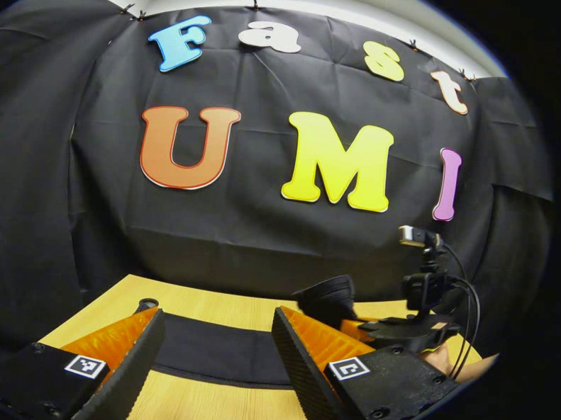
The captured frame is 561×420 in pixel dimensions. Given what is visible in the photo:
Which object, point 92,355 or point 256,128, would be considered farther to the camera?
point 256,128

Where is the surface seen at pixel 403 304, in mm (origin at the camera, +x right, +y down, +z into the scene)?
(502, 388, 710)

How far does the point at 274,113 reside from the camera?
0.615 m

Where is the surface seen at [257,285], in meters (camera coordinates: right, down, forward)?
(-0.061, 0.261, 0.652)

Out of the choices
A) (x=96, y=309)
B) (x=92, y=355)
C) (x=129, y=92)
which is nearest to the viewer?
(x=92, y=355)

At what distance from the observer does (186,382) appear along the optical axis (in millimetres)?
253

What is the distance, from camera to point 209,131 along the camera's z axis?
594 millimetres

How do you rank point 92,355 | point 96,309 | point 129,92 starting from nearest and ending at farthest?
1. point 92,355
2. point 96,309
3. point 129,92

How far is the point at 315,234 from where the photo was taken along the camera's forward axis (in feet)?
2.136

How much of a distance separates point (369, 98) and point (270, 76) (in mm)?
337

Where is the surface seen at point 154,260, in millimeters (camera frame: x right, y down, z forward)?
(-384, 181, 603)

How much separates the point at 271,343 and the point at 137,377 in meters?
0.437

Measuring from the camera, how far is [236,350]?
1.224ft

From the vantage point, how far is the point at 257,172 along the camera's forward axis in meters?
0.616

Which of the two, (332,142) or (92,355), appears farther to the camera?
(332,142)

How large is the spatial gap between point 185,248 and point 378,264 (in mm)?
625

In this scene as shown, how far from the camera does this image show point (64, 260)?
497 millimetres

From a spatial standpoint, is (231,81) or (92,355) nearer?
(92,355)

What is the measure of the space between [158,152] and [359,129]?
0.620 metres

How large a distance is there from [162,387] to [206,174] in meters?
0.591

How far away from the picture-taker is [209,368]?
30.1 centimetres

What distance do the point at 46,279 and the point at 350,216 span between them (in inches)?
41.06

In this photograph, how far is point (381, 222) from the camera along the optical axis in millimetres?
678
